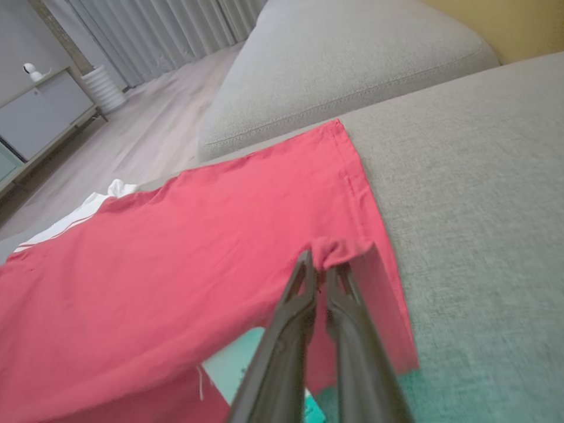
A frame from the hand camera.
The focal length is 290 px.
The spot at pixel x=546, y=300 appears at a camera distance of 4.4 inches.
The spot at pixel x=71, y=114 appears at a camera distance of 98.6 inches.
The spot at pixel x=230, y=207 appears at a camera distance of 9.9 inches.
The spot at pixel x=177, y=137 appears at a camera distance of 69.0 inches.
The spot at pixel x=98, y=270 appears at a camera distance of 10.1 inches.
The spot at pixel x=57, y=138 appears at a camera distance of 91.9 inches.
